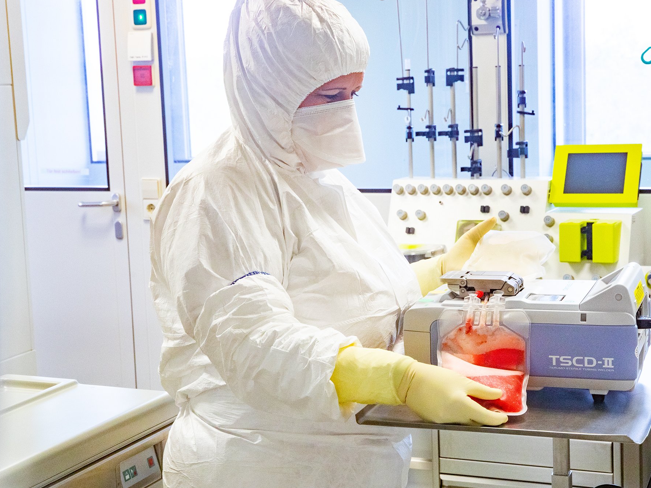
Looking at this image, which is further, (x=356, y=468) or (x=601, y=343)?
(x=356, y=468)

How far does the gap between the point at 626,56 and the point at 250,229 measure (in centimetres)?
205

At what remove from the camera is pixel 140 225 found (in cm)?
341

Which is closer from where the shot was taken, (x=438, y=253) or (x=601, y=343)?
(x=601, y=343)

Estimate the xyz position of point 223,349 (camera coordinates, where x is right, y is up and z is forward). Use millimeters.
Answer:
(-141, -147, 1012)

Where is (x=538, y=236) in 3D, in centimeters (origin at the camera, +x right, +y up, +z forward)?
(48, 2, 162)

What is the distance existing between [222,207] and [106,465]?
0.46 metres

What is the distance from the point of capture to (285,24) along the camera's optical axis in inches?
47.5

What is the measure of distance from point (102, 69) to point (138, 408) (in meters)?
2.50

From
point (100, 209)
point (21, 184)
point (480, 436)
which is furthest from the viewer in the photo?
point (100, 209)

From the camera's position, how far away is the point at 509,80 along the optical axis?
254cm

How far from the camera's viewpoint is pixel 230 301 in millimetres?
1013

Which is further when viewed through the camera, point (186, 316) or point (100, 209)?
point (100, 209)

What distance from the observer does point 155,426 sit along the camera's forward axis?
132 cm

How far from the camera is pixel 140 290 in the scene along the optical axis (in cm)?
345

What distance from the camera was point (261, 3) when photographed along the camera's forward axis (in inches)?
48.6

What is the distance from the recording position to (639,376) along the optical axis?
1.12 meters

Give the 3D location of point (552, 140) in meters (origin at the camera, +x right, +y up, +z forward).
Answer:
(0.86, 0.40, 2.74)

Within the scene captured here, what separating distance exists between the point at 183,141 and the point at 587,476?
2.32 m

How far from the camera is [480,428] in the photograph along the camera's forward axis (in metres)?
0.92

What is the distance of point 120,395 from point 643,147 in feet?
6.88

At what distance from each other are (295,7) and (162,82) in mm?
2244

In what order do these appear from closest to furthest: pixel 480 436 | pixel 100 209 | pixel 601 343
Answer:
1. pixel 601 343
2. pixel 480 436
3. pixel 100 209
